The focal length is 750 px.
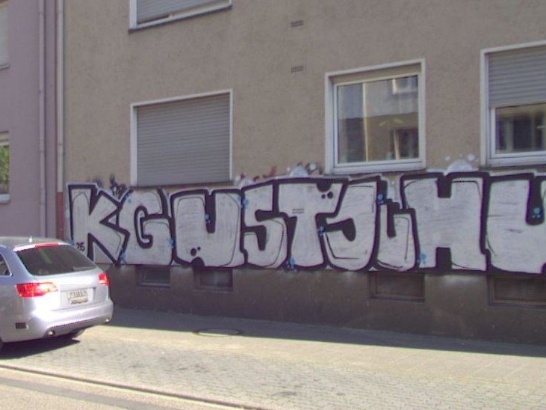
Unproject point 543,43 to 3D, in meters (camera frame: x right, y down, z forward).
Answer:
(3.16, -1.90, 10.08)

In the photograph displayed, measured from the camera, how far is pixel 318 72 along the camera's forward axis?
37.5 ft

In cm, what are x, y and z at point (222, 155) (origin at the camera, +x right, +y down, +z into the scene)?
(-83, -79, 1233)

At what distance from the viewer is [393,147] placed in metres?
11.1

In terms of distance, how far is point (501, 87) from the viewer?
10.4m

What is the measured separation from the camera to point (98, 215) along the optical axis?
13427mm

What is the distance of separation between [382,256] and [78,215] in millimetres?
5805

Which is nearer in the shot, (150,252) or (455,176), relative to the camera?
(455,176)

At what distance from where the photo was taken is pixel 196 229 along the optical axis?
40.7 ft

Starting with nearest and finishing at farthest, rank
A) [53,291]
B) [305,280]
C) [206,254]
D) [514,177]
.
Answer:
[53,291] < [514,177] < [305,280] < [206,254]

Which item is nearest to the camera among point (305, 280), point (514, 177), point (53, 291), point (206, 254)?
point (53, 291)

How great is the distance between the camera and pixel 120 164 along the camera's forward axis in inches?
520

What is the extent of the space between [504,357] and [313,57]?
4.88 metres

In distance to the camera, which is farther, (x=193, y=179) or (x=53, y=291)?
(x=193, y=179)

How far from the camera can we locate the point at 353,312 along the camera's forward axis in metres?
11.1

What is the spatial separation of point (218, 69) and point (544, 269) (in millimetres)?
5494

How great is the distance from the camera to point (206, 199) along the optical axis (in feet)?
40.5

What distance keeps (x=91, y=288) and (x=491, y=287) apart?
5.11 meters

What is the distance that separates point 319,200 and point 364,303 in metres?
1.56

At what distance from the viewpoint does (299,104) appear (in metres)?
11.6

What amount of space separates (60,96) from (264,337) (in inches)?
254

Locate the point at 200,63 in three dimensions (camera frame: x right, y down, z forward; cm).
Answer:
(-121, -227, 1245)
